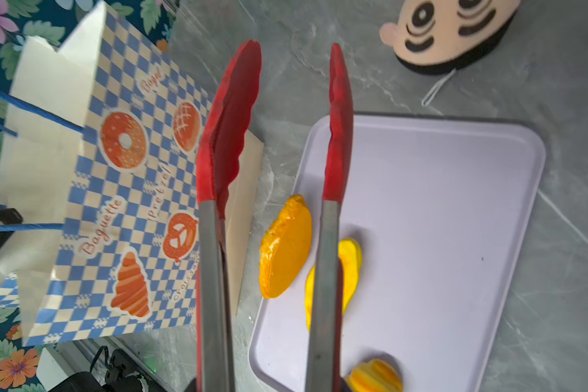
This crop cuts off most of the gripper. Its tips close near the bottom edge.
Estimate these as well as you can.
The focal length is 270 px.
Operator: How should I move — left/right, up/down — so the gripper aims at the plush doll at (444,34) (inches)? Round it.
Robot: Right: 7in, up: 5in.
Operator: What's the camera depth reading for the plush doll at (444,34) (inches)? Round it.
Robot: 11in.
